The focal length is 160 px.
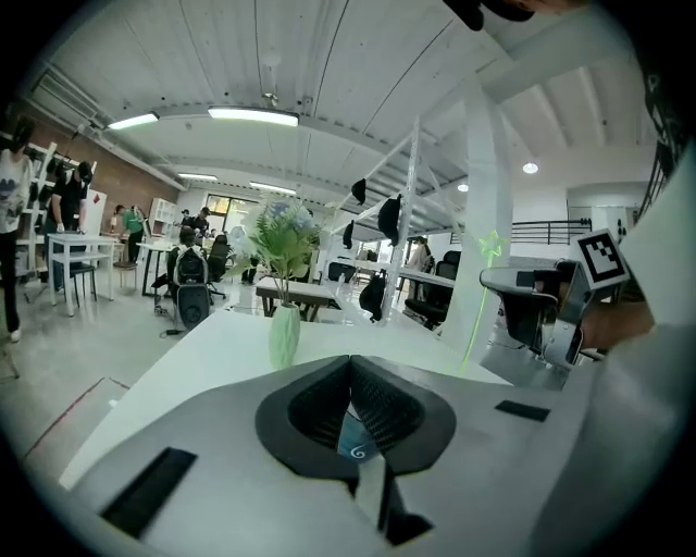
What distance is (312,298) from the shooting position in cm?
148.8

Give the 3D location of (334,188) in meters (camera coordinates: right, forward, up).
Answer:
(-0.412, 4.324, 2.481)

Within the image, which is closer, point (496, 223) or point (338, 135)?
point (496, 223)

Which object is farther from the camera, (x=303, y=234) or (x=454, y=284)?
(x=454, y=284)

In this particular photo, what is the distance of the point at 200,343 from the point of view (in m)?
0.285

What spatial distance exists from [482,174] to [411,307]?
1.388 metres

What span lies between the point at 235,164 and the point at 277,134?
78.81 inches

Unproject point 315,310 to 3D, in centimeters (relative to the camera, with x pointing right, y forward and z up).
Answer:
(-31.6, 153.8, -32.6)

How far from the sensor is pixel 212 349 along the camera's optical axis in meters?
0.283

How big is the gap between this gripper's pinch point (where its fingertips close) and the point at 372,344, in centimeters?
44.8

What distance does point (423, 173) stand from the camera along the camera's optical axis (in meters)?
1.307

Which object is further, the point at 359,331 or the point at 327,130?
the point at 327,130

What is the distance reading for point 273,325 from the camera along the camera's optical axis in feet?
0.904

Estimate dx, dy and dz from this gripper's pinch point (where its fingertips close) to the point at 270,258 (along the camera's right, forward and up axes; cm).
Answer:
(-13.4, 14.0, 8.3)

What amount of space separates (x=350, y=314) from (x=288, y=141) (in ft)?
11.441

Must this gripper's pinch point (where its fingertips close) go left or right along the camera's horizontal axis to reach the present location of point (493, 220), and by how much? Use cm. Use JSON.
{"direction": "right", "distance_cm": 85.7}

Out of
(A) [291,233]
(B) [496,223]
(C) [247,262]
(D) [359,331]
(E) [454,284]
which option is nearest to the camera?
(A) [291,233]

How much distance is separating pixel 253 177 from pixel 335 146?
9.196ft

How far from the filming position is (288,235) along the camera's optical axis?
24.2 centimetres

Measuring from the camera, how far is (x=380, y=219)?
0.849 m

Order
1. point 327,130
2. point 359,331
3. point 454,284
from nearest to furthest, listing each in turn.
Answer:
point 359,331 → point 454,284 → point 327,130

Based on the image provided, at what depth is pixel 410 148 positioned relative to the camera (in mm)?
1001

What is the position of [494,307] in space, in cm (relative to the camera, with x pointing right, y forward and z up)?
(91.7, 83.6, -19.5)

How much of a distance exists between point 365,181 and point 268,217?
5.559 ft

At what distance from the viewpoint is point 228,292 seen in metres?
3.068

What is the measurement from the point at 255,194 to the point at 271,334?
5540 mm

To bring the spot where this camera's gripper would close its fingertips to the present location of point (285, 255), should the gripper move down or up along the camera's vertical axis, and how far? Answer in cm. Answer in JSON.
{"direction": "up", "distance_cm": 8.9}
